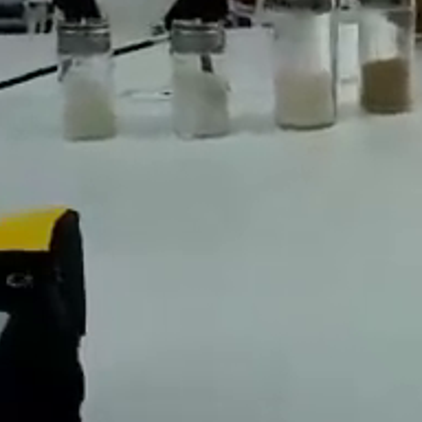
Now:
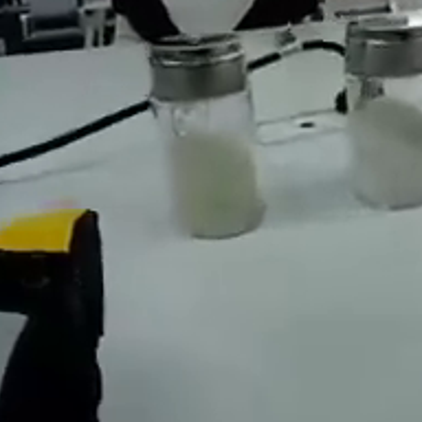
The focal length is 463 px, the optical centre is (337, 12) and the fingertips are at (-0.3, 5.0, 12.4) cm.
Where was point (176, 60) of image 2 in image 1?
[73, 31]
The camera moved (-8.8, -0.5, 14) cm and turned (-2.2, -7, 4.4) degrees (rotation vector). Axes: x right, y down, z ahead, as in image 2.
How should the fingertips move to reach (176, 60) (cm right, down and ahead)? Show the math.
Match in image 1: (73, 31)
Lens distortion: too large to triangulate
Estimated depth ≈ 18.3 cm
Right of the camera ≈ -6.7 cm
Down from the camera ≈ 2.0 cm
From the fingertips = (right, down, depth) - fingertips = (-6.7, 2.0, 18.3) - (-0.3, 5.0, 12.4) = (-6.4, -3.0, 5.9) cm
Would the fingertips close on that exact spot? no
